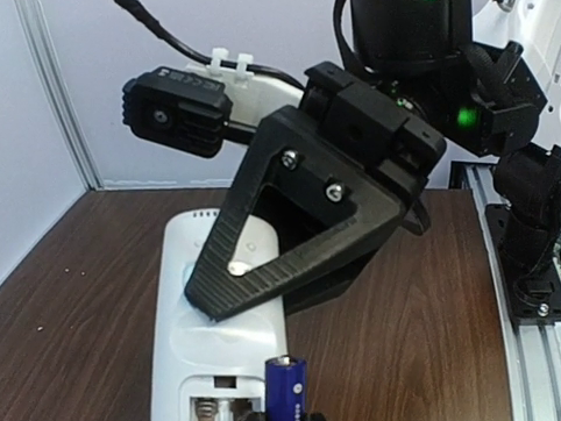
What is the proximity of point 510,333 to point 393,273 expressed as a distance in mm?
147

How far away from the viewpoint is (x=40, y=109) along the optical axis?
0.641 m

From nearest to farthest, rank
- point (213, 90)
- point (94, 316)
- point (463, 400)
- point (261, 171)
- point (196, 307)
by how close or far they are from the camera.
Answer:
point (196, 307) < point (261, 171) < point (213, 90) < point (463, 400) < point (94, 316)

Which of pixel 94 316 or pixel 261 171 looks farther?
pixel 94 316

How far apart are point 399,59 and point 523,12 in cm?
12.3

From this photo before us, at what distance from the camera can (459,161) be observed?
57.8 centimetres

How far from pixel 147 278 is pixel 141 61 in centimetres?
37.1

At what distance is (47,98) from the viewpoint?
657 millimetres

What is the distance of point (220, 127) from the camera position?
0.178 m

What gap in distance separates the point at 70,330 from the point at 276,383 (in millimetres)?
439

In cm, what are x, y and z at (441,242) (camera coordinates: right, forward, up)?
(19.8, 45.2, -3.8)

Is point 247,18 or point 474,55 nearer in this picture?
point 474,55

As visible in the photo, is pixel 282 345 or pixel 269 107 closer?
pixel 282 345

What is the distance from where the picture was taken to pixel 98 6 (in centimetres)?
56.2

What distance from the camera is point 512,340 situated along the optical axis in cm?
32.0

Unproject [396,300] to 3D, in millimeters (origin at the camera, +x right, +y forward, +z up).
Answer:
(122, 391, -94)

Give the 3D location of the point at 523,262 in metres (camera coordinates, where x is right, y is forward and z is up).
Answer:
(0.264, 0.367, -0.054)

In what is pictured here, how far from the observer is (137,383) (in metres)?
0.351

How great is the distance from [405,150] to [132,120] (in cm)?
13.0

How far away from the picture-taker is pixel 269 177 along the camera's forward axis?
0.148 metres

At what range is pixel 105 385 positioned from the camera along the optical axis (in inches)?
13.85

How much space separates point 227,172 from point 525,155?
1.538 ft

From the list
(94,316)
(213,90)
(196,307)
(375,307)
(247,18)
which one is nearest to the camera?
(196,307)
